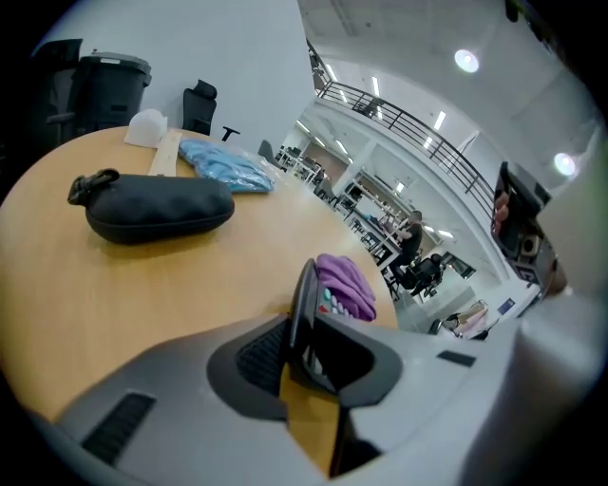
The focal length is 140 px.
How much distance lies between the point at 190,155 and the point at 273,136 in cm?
272.4

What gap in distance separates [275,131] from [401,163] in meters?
3.317

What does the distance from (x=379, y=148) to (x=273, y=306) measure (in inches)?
182.63

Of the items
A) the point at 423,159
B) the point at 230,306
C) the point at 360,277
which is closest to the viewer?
the point at 230,306

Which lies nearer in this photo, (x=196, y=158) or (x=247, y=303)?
(x=247, y=303)

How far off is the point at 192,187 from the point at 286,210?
26.0 cm

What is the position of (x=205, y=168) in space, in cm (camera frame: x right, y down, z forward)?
(-17.8, -13.7, 22.0)

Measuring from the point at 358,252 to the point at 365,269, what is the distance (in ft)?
0.276

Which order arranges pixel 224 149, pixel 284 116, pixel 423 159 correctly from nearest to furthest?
1. pixel 224 149
2. pixel 284 116
3. pixel 423 159

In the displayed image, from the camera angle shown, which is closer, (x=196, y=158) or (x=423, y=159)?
(x=196, y=158)

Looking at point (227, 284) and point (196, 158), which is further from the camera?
point (196, 158)

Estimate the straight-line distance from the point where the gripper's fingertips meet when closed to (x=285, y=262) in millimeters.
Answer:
112

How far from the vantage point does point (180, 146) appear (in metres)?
0.227

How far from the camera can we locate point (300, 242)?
286 mm

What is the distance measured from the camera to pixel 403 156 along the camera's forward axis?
9.102 ft

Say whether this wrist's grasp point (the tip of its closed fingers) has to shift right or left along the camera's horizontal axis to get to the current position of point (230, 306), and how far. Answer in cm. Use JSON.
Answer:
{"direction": "left", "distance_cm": 7.5}

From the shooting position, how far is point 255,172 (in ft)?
1.052

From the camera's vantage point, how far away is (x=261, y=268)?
7.06 inches

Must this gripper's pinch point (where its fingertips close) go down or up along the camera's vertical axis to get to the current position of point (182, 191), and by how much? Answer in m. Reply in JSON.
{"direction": "up", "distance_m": 0.102}

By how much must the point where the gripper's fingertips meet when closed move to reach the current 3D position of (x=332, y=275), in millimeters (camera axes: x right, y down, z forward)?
(40, -2, 102)

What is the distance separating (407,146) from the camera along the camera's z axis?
2611 millimetres

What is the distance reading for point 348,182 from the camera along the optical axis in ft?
11.711

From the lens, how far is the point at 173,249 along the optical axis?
4.76 inches

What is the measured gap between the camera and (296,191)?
1.999 feet

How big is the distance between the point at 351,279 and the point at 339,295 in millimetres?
48

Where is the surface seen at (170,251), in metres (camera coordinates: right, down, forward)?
(-0.135, 0.010, 0.117)

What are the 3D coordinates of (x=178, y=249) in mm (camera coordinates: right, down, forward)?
(-131, 8, 125)
